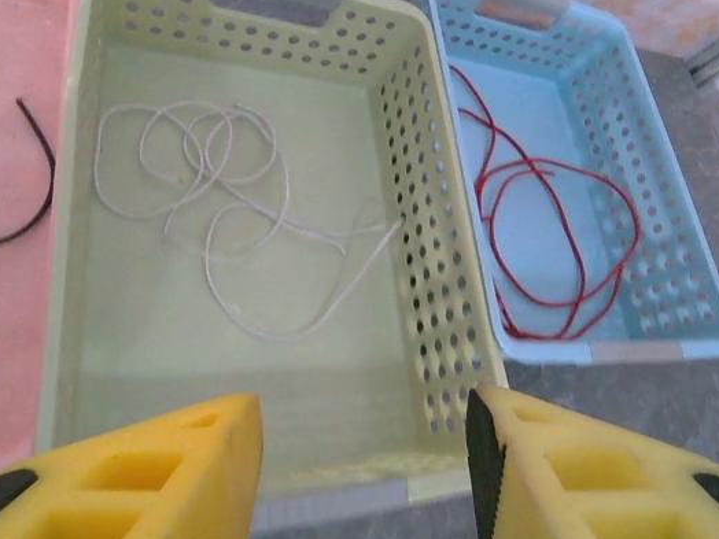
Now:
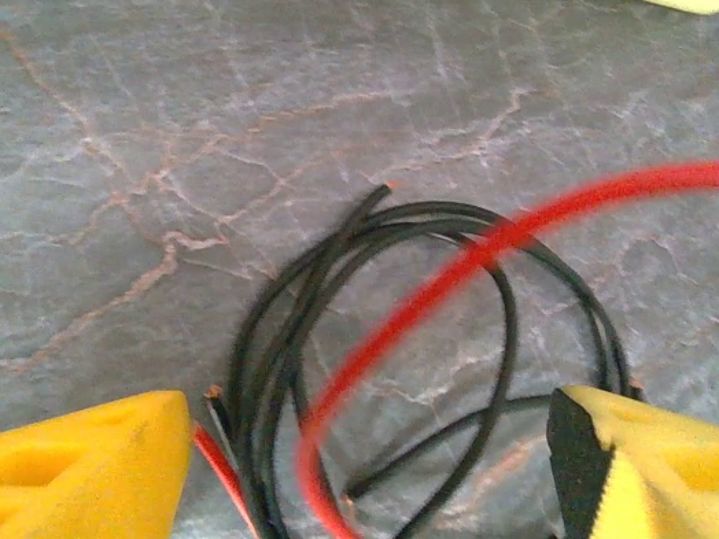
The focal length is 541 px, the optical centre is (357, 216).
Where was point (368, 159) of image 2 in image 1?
out of view
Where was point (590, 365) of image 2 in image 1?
out of view
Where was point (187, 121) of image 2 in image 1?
out of view
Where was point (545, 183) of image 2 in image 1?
out of view
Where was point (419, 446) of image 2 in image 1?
out of view
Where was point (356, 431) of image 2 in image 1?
out of view
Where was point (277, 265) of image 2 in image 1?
out of view
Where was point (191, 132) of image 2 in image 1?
out of view
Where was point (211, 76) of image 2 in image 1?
out of view
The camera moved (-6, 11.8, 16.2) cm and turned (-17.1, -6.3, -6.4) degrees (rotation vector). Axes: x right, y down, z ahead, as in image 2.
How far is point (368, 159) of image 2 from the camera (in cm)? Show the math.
Same point in image 1: out of view, so can't triangulate
Estimated depth: about 14.3 cm
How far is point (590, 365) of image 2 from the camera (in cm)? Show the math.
Same point in image 1: out of view, so can't triangulate
Estimated depth: about 16.1 cm
